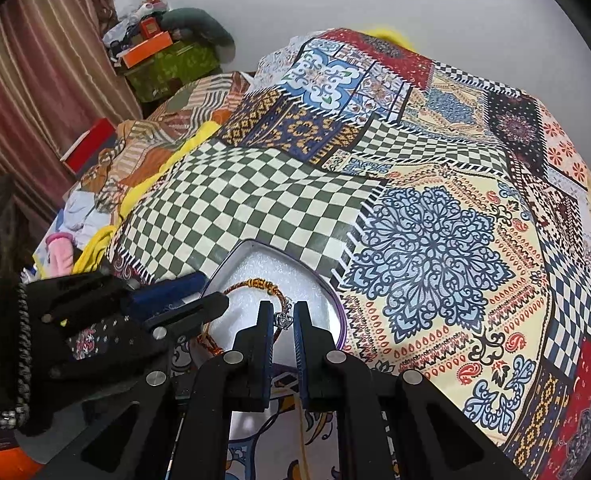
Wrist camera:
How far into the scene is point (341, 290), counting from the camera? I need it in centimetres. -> Point (341, 290) sits about 17.2 cm away.
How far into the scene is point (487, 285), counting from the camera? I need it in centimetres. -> Point (487, 285) sits about 13.4 cm away.
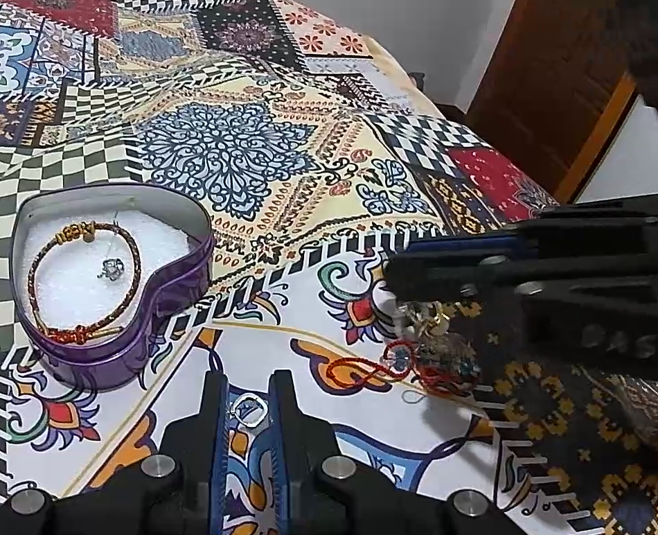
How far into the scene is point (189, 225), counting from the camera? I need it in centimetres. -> Point (189, 225) sits about 19.7 cm away.
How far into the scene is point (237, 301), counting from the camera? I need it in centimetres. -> Point (237, 301) sits about 19.5 cm away.
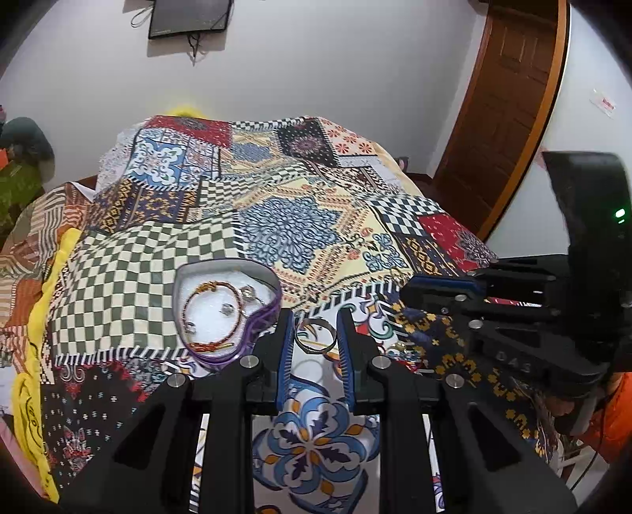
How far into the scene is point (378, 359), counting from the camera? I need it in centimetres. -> Point (378, 359) sits about 8.0 cm away.
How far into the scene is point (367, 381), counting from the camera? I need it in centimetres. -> Point (367, 381) sits about 7.3 cm away.
